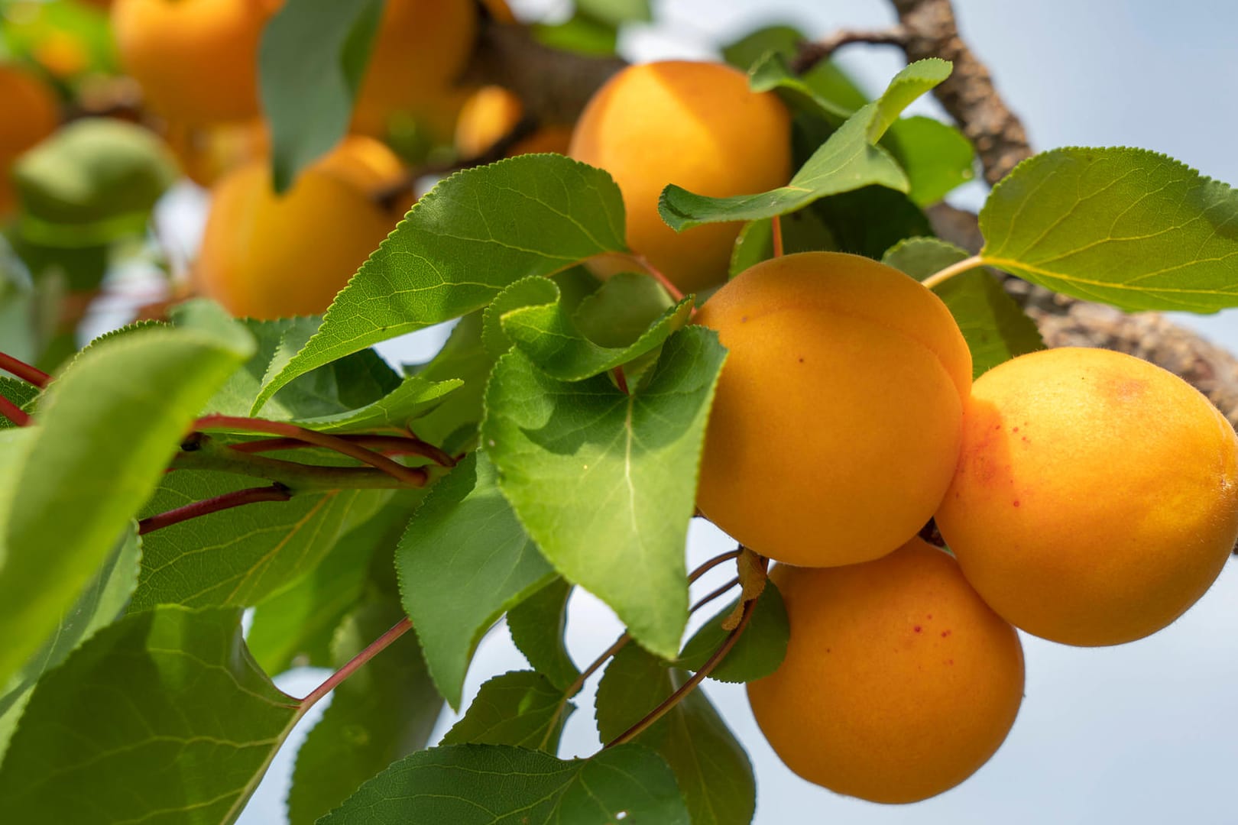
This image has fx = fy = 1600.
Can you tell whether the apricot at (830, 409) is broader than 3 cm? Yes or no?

Yes.

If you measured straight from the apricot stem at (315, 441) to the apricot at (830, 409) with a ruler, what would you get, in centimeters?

8.5 cm

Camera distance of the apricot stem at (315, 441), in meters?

About 0.261 m.

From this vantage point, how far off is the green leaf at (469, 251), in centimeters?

Somewhere near 25.8 cm.

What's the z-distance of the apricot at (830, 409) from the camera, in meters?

I'd estimate 0.231 m.

